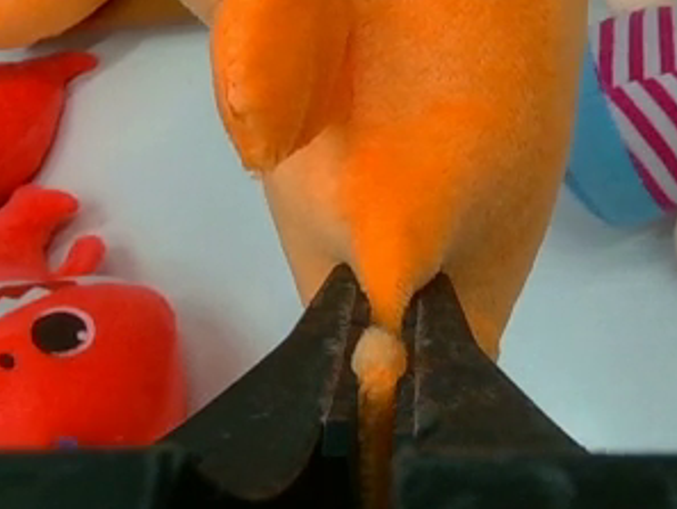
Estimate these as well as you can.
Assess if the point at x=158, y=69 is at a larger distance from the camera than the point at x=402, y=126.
Yes

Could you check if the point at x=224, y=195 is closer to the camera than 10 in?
No

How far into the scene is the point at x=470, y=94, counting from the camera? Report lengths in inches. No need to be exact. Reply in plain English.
I'd say 5 in.

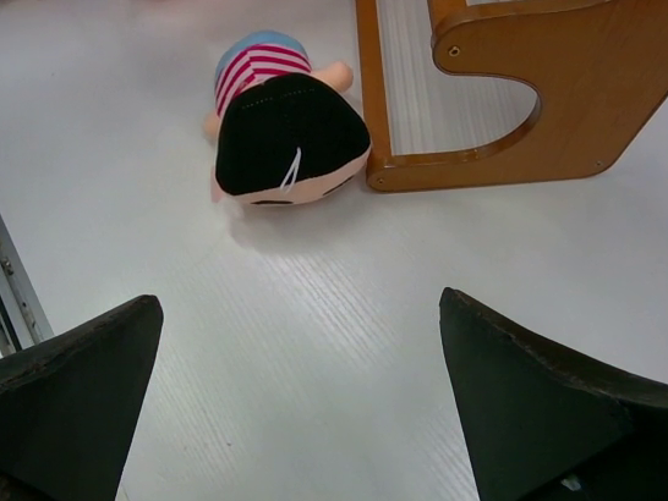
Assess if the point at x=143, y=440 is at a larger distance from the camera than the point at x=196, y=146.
No

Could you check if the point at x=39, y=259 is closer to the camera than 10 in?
No

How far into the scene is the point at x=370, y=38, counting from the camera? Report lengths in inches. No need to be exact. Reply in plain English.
I'd say 17 in.

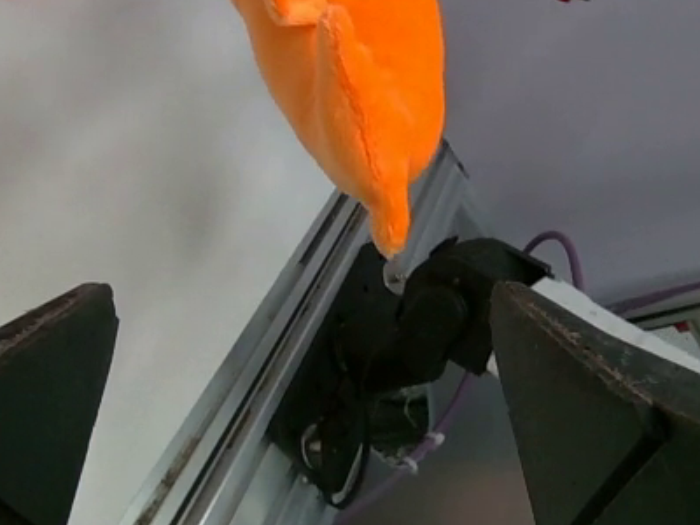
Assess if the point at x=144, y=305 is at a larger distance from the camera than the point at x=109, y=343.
Yes

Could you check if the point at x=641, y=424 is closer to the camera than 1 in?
No

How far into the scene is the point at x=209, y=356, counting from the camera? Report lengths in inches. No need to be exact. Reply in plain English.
I'd say 16 in.

